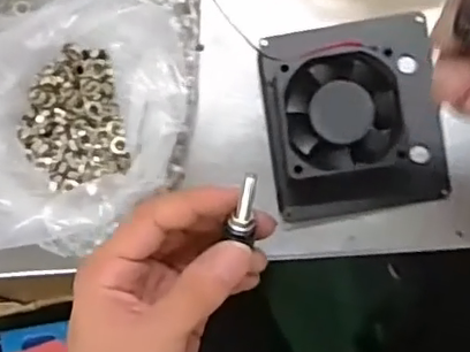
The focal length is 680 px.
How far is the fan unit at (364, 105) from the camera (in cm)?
34.6
